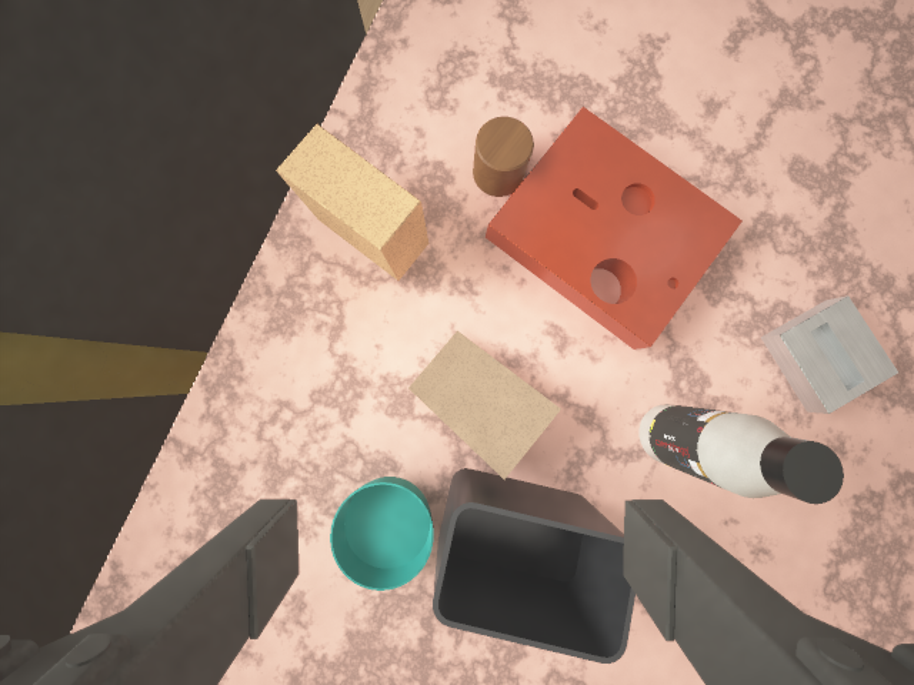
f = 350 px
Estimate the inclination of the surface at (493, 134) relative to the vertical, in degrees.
90 deg
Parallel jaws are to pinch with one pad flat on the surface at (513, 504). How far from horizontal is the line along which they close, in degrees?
0 deg
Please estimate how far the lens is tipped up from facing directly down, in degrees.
6 deg
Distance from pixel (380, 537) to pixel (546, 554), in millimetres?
130 millimetres
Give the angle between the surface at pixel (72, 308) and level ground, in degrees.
90 deg
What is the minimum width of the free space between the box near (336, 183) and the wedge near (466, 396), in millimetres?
65 millimetres
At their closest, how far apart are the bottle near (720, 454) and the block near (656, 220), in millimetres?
49 millimetres
